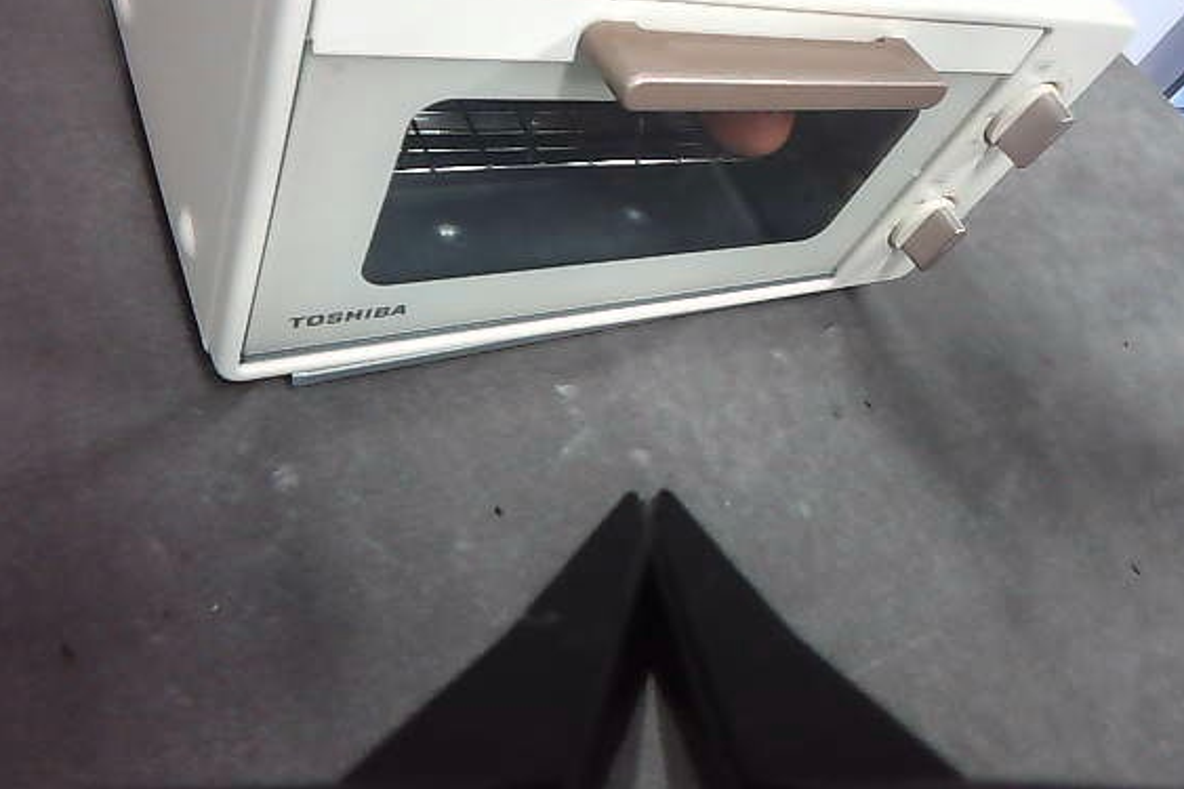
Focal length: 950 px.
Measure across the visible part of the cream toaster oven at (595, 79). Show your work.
True size ≈ 40.2 cm
Opposite edges: (133, 79), (1088, 79)
Size in pixels = 1088 - 133 = 955 px
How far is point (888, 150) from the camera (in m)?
0.417
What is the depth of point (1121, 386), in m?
0.614
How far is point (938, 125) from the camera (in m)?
0.415
